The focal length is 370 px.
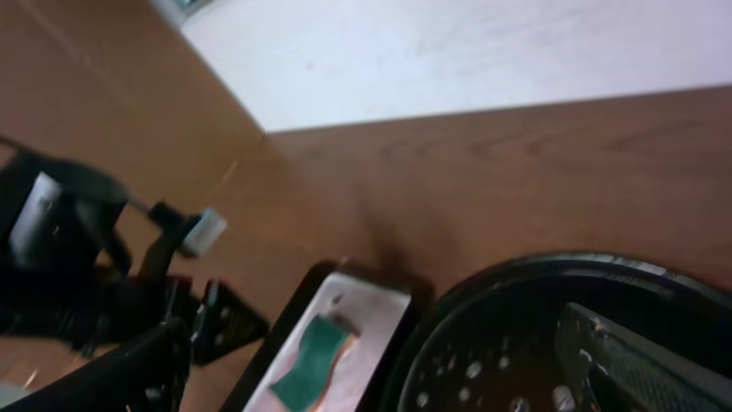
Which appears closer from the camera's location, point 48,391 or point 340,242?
point 48,391

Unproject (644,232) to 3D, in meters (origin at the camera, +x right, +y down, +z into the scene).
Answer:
(0.303, 0.031, 0.395)

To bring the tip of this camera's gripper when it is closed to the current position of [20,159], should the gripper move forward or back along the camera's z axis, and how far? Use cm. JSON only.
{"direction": "forward", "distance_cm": 13.0}

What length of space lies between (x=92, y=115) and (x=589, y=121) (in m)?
0.98

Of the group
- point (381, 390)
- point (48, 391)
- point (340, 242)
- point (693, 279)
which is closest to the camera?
point (48, 391)

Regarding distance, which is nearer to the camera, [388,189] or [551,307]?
[551,307]

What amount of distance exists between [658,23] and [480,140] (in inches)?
10.30

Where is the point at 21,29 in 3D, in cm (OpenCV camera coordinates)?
(-67.6, -34.7, 73.0)

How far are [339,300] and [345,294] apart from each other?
13 millimetres

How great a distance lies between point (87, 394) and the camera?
0.06 meters

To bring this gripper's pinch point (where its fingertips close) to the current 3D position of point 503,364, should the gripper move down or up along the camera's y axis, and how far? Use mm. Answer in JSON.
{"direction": "down", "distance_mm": 129}

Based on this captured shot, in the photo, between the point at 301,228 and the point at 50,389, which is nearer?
the point at 50,389

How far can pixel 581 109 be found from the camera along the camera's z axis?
1.811 ft

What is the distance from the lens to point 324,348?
0.47 meters

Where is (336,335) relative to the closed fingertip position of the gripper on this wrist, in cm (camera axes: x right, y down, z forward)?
(-3.3, 13.3, 37.9)

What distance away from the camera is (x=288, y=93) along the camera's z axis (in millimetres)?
904

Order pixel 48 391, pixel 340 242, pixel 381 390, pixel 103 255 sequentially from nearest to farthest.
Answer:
pixel 48 391 → pixel 103 255 → pixel 381 390 → pixel 340 242

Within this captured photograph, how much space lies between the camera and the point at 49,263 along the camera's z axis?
0.24 metres

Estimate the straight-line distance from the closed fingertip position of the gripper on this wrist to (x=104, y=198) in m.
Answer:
0.23

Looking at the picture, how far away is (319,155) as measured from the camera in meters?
0.86

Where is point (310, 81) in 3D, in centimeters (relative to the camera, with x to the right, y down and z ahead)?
(-11.7, -27.5, 83.2)

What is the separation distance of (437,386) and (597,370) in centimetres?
35.6

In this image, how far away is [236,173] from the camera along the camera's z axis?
1.04m

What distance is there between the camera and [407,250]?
545 mm

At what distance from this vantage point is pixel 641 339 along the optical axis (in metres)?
0.07

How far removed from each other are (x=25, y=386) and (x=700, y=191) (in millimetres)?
1205
